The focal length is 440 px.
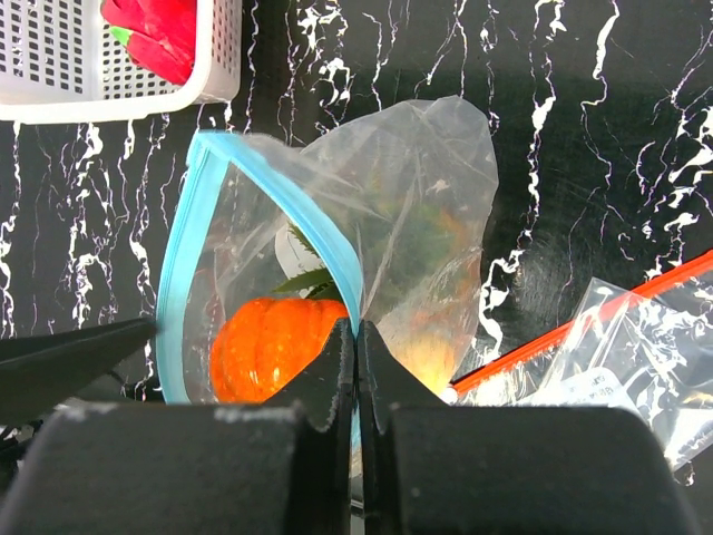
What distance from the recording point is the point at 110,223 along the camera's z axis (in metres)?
0.502

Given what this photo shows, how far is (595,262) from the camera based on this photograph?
1.154 feet

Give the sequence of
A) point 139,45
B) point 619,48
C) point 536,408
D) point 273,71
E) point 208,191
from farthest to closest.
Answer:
point 273,71
point 139,45
point 619,48
point 208,191
point 536,408

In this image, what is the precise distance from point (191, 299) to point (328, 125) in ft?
0.883

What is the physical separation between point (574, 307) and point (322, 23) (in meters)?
0.342

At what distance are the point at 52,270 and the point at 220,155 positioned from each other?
0.526 m

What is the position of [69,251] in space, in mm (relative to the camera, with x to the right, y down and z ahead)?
(-354, -25, 525)

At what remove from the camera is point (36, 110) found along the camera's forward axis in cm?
38.3

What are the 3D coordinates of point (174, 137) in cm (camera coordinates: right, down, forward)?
(-20.2, -14.5, 46.8)

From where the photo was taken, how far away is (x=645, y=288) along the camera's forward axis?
1.122 ft

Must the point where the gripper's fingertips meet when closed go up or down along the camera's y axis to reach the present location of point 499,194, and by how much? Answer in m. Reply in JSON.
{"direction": "up", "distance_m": 0.086}

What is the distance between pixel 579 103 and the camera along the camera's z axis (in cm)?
34.8

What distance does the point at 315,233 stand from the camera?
0.405 ft

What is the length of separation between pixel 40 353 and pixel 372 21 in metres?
0.371

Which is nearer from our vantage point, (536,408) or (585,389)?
(536,408)

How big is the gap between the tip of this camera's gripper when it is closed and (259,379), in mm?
65

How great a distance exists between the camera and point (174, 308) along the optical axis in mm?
197

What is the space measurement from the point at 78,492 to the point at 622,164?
0.398 meters

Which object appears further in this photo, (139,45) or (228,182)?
(139,45)

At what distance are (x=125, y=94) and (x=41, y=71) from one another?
7.7 cm

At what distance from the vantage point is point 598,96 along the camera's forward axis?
34.4 cm

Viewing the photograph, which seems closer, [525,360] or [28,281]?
[525,360]

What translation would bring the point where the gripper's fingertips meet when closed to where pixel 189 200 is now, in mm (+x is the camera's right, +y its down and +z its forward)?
(-57, -44, 1)

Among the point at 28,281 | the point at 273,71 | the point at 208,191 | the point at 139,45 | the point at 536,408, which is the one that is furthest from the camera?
the point at 28,281

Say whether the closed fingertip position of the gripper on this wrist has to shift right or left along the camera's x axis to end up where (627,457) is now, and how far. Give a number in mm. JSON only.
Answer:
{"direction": "right", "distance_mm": 21}

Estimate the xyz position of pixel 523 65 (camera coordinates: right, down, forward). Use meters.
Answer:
(0.135, -0.172, 0.359)

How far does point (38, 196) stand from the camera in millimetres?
535
